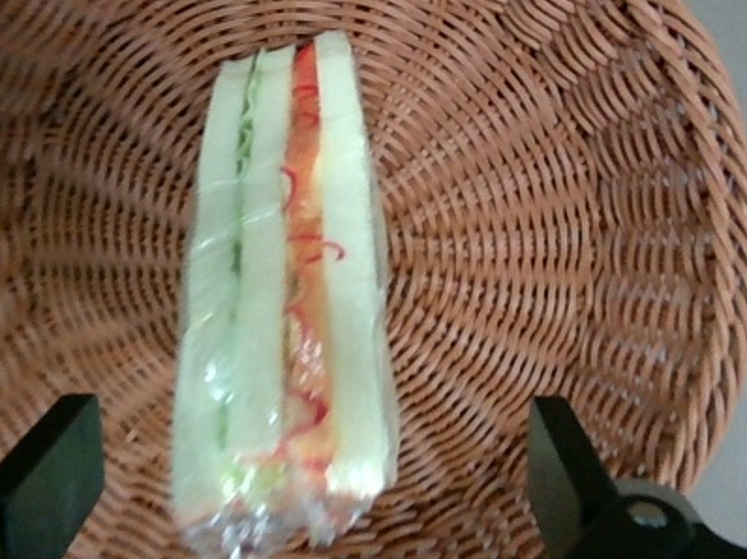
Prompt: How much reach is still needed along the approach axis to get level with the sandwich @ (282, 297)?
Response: Something like 2.4 cm.

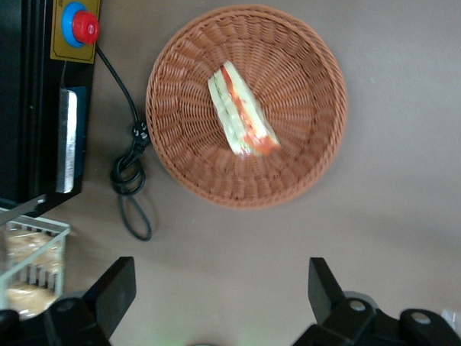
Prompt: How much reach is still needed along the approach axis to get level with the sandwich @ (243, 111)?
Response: Something like 23.6 cm.

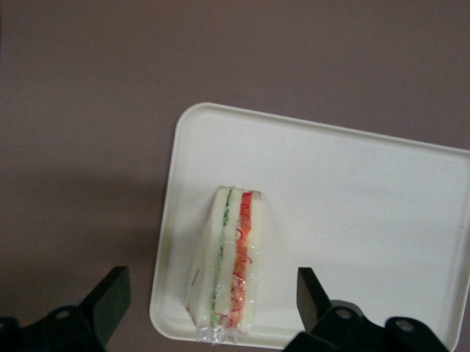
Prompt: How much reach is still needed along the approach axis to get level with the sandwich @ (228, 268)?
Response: Something like 8.4 cm.

